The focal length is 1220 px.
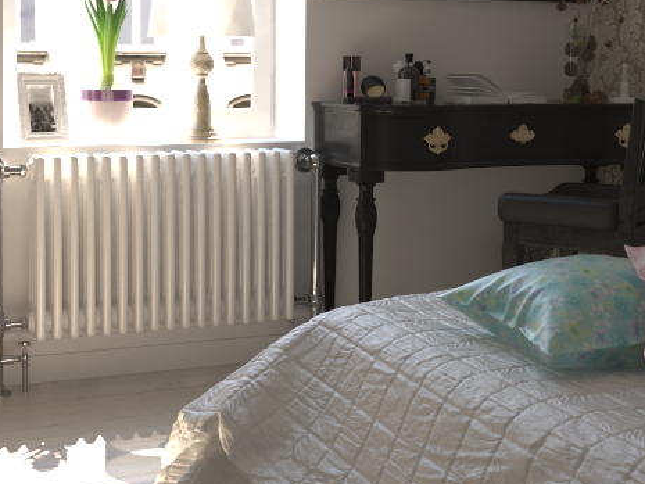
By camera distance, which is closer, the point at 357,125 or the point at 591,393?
the point at 591,393

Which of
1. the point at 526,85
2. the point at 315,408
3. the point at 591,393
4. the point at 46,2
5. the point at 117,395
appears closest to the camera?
the point at 591,393

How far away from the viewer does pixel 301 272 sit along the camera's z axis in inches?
156

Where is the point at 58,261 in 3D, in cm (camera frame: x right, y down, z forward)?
(-74, 5, 346)

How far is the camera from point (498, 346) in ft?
6.38

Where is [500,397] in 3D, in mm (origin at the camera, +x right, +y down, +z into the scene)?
(243, 211, 1709)

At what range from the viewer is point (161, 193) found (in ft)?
11.9

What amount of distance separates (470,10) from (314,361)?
2.21 m

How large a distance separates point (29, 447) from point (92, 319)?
0.55 m

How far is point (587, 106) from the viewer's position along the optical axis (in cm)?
384

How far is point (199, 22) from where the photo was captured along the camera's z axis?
364 cm

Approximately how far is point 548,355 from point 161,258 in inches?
82.7

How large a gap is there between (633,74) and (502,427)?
2.74 meters

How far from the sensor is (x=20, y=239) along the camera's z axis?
357 cm

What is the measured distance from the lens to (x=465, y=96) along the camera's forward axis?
3.85 meters

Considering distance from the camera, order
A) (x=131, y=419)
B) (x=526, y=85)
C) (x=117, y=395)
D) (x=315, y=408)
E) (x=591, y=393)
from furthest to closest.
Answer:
(x=526, y=85)
(x=117, y=395)
(x=131, y=419)
(x=315, y=408)
(x=591, y=393)

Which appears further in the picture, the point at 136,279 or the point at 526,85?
the point at 526,85

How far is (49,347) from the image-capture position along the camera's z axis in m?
3.64

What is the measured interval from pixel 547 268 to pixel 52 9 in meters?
2.32

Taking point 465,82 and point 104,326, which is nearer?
point 104,326

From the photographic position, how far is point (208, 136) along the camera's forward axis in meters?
3.81

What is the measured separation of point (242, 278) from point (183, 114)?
0.62 m

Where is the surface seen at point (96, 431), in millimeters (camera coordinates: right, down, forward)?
(-579, 482, 3180)
